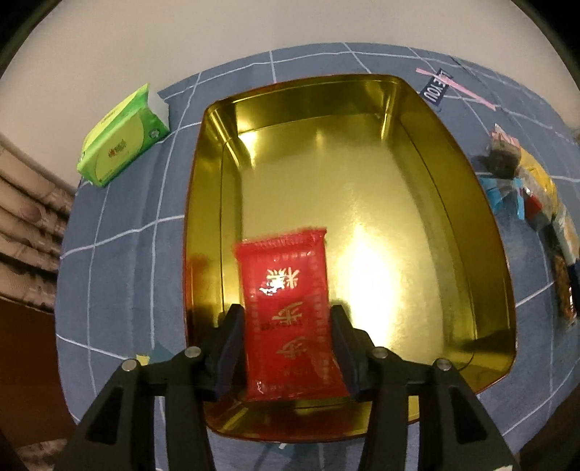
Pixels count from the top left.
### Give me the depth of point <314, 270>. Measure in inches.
5.1in

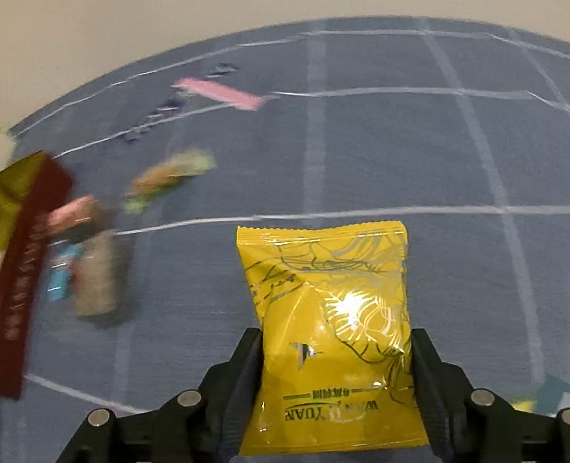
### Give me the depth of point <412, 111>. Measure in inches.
9.0in

